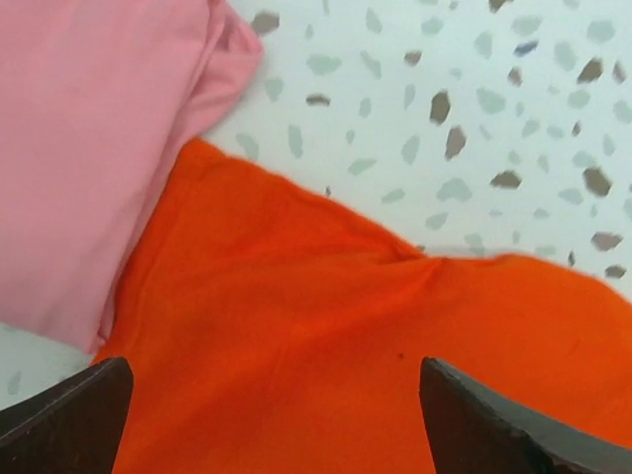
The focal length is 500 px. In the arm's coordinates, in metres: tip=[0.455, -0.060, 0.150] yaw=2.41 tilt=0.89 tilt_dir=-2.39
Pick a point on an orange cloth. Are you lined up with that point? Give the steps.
Orange cloth: at (280, 321)
Where the gripper would land if lowered straight down: (256, 340)
Gap right in the picture ≈ 0.013 m
Gap up in the picture ≈ 0.011 m
Picture right, in the arm's axes = (cos(yaw), sin(yaw)) = (cos(2.41), sin(2.41)) = (-0.744, 0.668)
Picture up, in the arm's axes = (-sin(yaw), cos(yaw)) = (-0.668, -0.744)
Move = gap right × picture right + gap up × picture up = 0.013 × (-0.744, 0.668) + 0.011 × (-0.668, -0.744) = (-0.017, 0.001) m
Goal = tip + move = (0.455, -0.060) + (-0.017, 0.001) = (0.438, -0.059) m
Distance to move = √((-0.017)² + 0.001²) = 0.017 m
Lined up (within 0.02 m)? 0.017 < 0.02, so yes
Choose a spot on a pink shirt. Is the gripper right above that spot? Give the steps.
Pink shirt: at (46, 97)
Where the gripper would land if lowered straight down: (256, 340)
Gap right in the picture ≈ -0.105 m
Gap up in the picture ≈ 0.122 m
Picture right, in the arm's axes = (cos(yaw), sin(yaw)) = (cos(2.41), sin(2.41)) = (-0.744, 0.668)
Picture up, in the arm's axes = (-sin(yaw), cos(yaw)) = (-0.668, -0.744)
Move = gap right × picture right + gap up × picture up = -0.105 × (-0.744, 0.668) + 0.122 × (-0.668, -0.744) = (-0.003, -0.161) m
Goal = tip + move = (0.455, -0.060) + (-0.003, -0.161) = (0.452, -0.221) m
Distance to move = √((-0.003)² + (-0.161)²) = 0.161 m
Lined up (within 0.02 m)? 0.161 ≥ 0.02, so no
